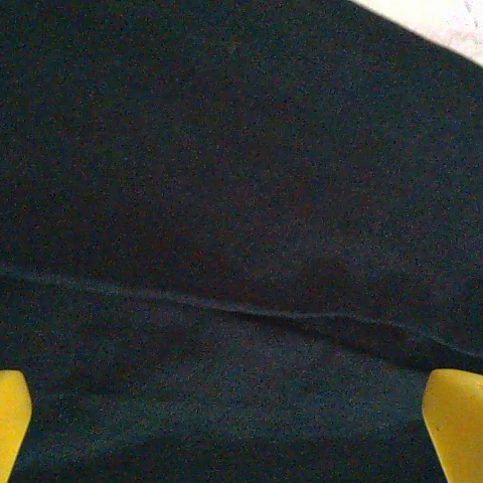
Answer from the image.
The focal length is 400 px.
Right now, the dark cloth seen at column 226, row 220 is 0.06 meters from the gripper tips.
